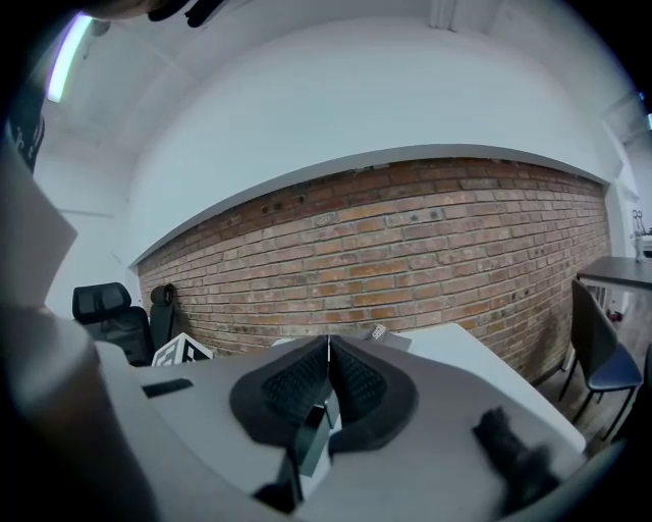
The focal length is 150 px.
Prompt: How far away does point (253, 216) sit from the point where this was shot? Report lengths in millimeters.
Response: Approx. 722 millimeters.

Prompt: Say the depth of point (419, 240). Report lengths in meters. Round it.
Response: Approx. 0.55 meters.

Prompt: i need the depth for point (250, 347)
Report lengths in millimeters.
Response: Approx. 753 millimeters.

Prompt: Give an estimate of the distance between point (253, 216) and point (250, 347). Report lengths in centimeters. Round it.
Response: Approx. 72 centimeters.

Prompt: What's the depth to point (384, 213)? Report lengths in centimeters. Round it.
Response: Approx. 58 centimeters.

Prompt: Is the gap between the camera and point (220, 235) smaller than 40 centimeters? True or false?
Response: False.

